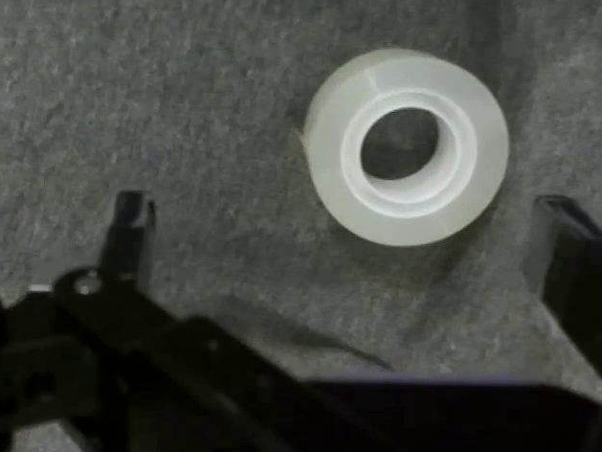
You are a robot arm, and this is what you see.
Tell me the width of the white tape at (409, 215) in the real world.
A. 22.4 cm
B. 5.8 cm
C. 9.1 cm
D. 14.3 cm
B.
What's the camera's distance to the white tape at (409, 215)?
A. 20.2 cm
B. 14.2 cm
A.
